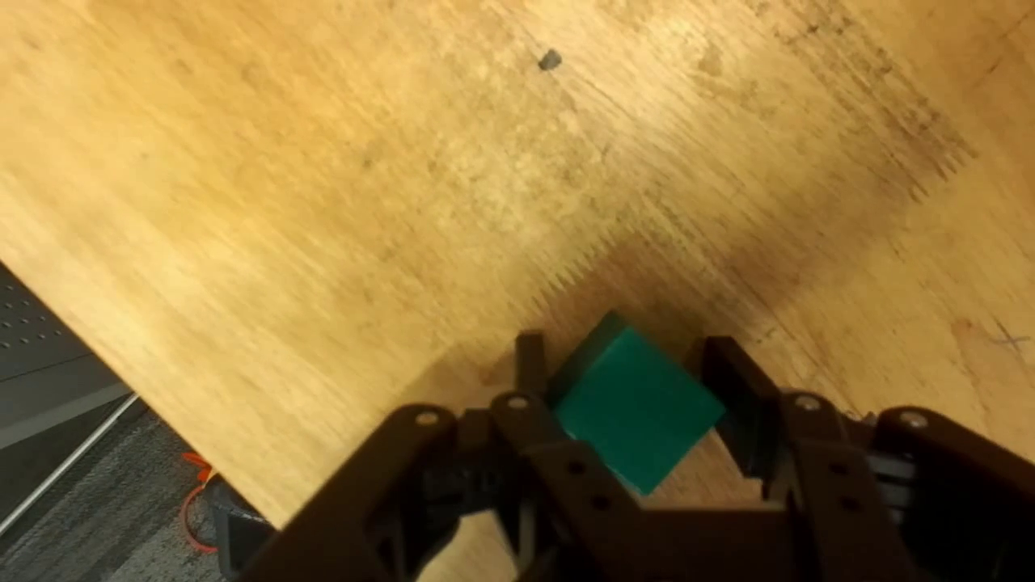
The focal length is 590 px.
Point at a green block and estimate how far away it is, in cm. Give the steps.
Position in the image: (637, 406)
Edges: (572, 355), (686, 452)
Size in the image = sqrt((686 - 572)^2 + (452 - 355)^2) = 150 px
True size ≈ 3.9 cm
Depth = focal length * true size / size in the image = 590 * 3.9 / 150 = 15.3 cm
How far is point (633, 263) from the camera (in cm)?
16.7
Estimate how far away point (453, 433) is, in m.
0.117
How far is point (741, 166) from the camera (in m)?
0.165
